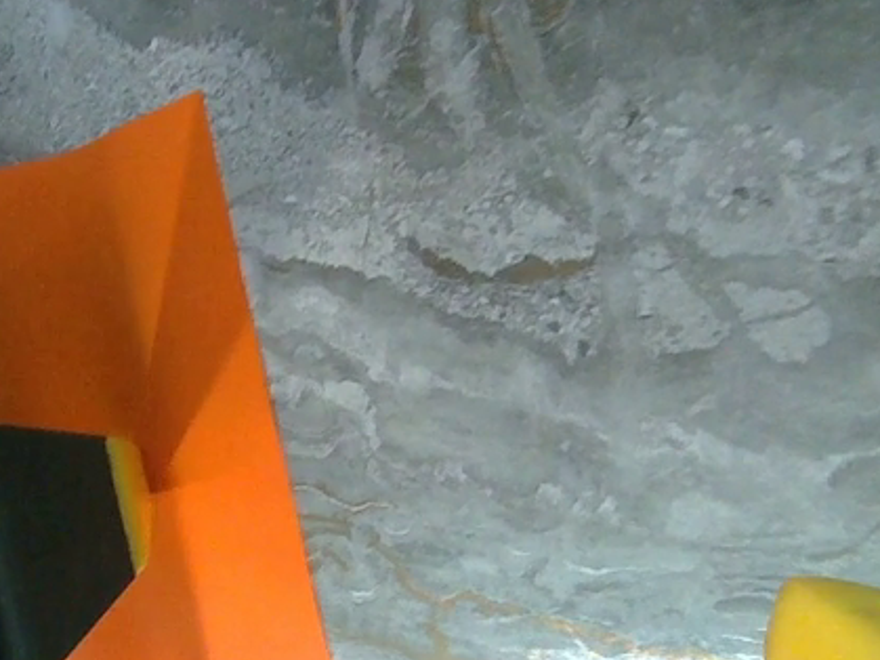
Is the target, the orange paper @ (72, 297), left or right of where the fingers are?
My answer: left.
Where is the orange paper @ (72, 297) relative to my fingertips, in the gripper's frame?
You'd move 3.4 in left, 1.1 in down and 6.0 in forward.
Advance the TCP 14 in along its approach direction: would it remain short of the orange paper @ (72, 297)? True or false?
False.
